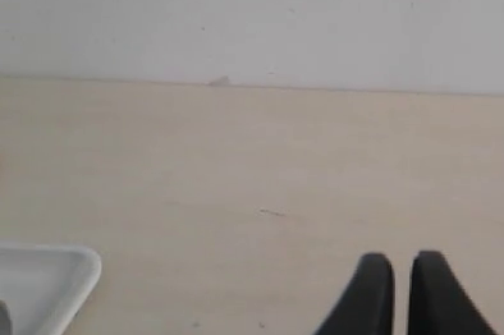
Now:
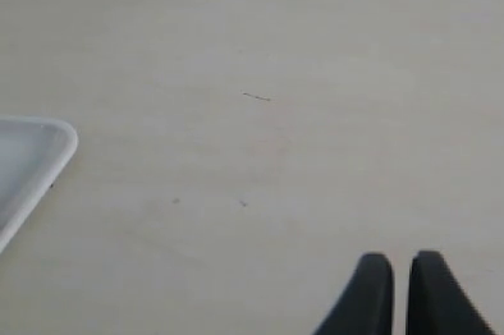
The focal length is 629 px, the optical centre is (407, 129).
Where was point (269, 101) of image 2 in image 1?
[284, 217]
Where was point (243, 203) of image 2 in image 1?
[261, 324]
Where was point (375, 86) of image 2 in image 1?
[386, 196]
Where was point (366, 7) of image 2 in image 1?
[375, 116]
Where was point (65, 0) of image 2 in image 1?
[92, 126]
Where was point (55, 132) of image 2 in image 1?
[80, 259]
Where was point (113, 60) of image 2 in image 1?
[136, 183]
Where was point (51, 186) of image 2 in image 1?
[76, 314]
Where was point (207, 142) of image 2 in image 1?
[225, 262]
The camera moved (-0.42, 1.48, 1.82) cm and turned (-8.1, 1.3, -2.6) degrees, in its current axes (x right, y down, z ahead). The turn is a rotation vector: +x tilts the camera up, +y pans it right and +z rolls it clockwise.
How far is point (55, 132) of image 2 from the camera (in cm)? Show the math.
Match in image 1: (80, 259)
Lens distortion: small
Without the rotation = (80, 259) rotated by (8.1, -1.3, 2.6) degrees = (64, 154)
Disparity in y = 154 − 132 = 22 px
Pixels from centre = 154 − 129 = 25 px
Depth = (focal length × move down − pixels from centre × move ahead) ÷ disparity = (629 × 1.48 − 25 × 1.82) ÷ 22 = (930.92 − 45.5) ÷ 22 = 885.42 ÷ 22 = 40.2 cm
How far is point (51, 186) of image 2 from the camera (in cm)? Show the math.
Match in image 1: (76, 314)
Lens distortion: small
Without the rotation = (76, 314) rotated by (8.1, -1.3, 2.6) degrees = (62, 207)
Disparity in y = 207 − 186 = 21 px
Pixels from centre = 207 − 129 = 78 px
Depth = (focal length × move down − pixels from centre × move ahead) ÷ disparity = (629 × 1.48 − 78 × 1.82) ÷ 21 = (930.92 − 141.96) ÷ 21 = 788.96 ÷ 21 = 37.6 cm
